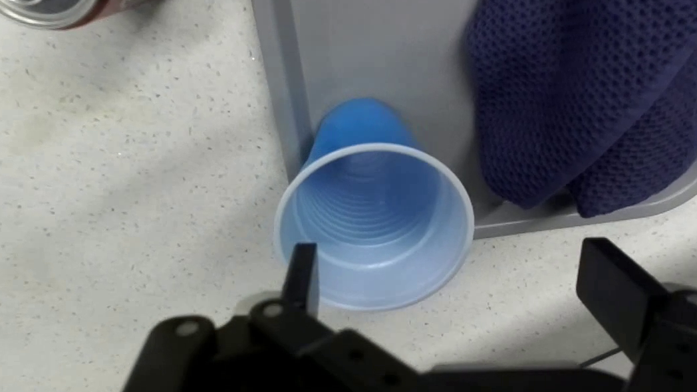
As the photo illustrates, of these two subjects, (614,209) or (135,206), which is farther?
(135,206)

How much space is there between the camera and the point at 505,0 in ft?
0.885

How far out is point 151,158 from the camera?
1.085 feet

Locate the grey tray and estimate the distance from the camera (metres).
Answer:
(386, 38), 0.299 metres

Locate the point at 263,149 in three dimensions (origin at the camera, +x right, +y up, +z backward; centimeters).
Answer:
(-5.8, 3.2, -33.1)

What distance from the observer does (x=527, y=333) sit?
0.424m

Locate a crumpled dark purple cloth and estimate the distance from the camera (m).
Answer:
(585, 84), 0.247 m

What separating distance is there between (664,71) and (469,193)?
0.149m

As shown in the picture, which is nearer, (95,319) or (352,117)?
(352,117)

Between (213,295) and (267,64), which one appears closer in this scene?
(267,64)

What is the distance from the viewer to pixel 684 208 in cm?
37.0

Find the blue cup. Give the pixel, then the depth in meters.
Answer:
[380,231], 0.287 meters

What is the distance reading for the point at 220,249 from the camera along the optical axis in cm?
36.6

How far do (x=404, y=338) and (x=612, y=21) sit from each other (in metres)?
0.290

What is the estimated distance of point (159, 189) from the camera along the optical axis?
0.341 metres

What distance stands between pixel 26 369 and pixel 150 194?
8.26 inches

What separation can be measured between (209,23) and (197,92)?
0.043 m

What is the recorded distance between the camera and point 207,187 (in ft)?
1.124

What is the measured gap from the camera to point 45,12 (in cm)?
19.1

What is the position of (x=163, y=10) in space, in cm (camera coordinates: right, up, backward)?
(-10.8, 10.9, -28.8)
